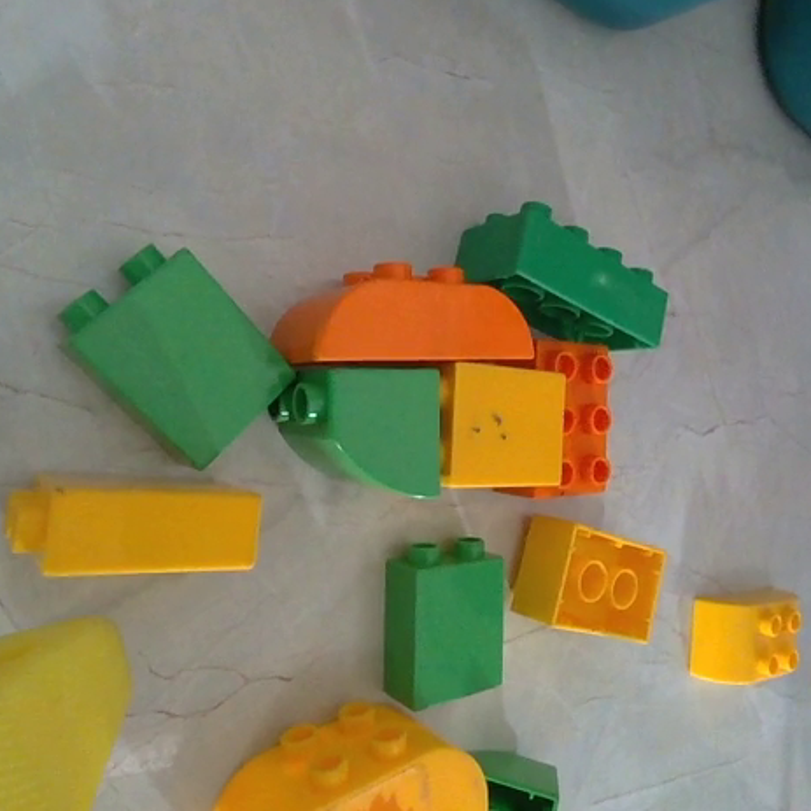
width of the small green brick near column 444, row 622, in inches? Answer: 1.4
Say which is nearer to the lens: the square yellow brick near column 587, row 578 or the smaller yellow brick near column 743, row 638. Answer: square yellow brick
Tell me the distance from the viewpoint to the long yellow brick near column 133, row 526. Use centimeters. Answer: 12.7
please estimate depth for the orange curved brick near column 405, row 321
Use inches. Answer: 6.4
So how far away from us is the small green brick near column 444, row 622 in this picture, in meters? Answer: 0.189
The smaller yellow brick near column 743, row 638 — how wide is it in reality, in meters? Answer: 0.036
